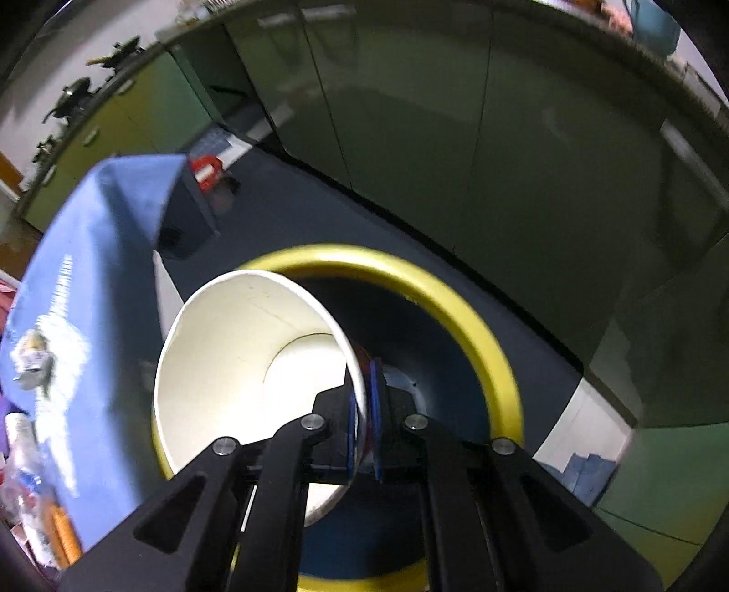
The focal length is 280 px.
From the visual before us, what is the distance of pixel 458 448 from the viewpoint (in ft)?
0.211

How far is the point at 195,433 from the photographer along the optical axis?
0.458 feet

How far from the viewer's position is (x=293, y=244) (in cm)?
99.8

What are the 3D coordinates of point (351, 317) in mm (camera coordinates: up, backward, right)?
(-13, -200, -7)

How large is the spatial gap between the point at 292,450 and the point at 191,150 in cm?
196.3

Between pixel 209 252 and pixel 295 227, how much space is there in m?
0.408

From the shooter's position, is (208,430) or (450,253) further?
(450,253)

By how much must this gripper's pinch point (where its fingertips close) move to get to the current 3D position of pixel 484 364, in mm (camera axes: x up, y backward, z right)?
(2, -6, 63)

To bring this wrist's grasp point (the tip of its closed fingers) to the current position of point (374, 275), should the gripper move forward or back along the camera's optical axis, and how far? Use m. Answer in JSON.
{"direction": "forward", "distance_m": 0.036}

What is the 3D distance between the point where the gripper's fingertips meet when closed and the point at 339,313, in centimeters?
7.6

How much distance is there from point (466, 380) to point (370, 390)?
8.2 cm

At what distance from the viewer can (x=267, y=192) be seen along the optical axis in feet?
3.675

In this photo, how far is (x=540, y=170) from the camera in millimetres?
340

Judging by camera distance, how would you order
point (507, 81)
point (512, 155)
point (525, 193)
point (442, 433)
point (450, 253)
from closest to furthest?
point (442, 433), point (507, 81), point (512, 155), point (525, 193), point (450, 253)

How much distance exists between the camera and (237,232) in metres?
1.069

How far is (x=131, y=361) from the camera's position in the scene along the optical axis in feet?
0.509

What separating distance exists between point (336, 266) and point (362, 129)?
573mm

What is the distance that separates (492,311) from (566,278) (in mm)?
355

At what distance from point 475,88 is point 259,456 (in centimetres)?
47.0

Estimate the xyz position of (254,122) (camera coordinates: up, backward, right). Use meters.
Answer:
(0.776, -0.994, -0.473)

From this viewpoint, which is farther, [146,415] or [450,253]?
[450,253]

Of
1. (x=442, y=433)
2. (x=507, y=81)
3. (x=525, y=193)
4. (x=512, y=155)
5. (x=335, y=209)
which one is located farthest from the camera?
(x=335, y=209)

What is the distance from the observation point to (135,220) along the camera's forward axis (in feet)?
0.789

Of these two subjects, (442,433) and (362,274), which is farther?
(362,274)

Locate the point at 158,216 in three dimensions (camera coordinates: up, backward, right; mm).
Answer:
(103, -274, -255)

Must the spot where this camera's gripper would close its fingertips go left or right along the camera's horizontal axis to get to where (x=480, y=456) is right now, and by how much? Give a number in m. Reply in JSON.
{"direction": "right", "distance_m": 0.033}

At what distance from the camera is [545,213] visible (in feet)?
1.315
